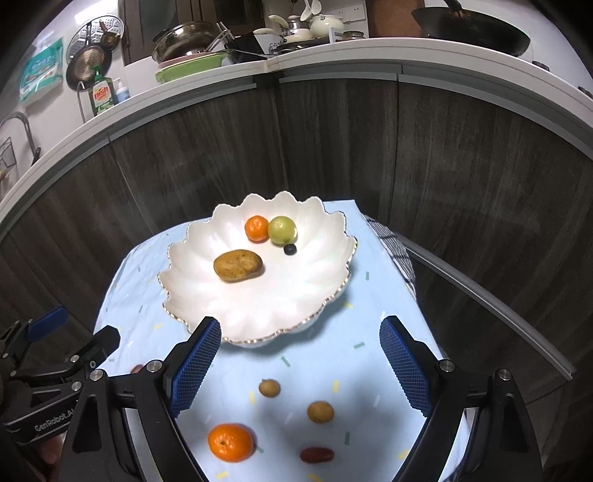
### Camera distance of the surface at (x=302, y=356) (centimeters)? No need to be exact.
That's 26 centimeters.

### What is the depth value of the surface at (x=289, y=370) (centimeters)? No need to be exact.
25 centimeters from the camera.

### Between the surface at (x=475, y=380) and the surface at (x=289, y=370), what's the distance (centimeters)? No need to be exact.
It comes to 22 centimeters.

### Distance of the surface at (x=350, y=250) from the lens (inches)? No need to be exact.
It's 11 inches away.

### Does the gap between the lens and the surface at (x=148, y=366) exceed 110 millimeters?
Nope

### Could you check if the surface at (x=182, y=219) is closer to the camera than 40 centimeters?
Nope

